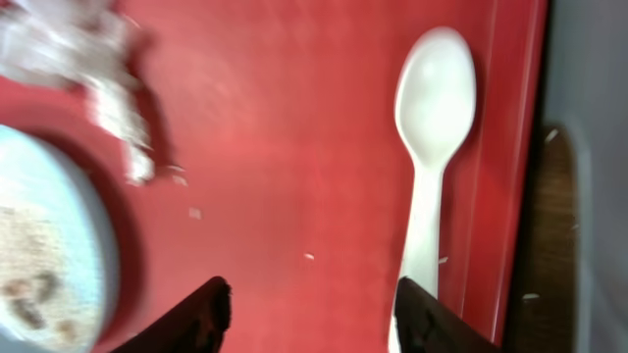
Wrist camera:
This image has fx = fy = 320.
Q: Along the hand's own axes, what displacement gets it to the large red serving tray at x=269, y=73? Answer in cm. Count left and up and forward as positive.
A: 2.3, 5.0, 10.5
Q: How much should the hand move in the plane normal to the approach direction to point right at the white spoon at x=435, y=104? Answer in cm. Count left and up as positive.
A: -5.5, 4.1
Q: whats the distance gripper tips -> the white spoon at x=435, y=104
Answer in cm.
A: 9.9
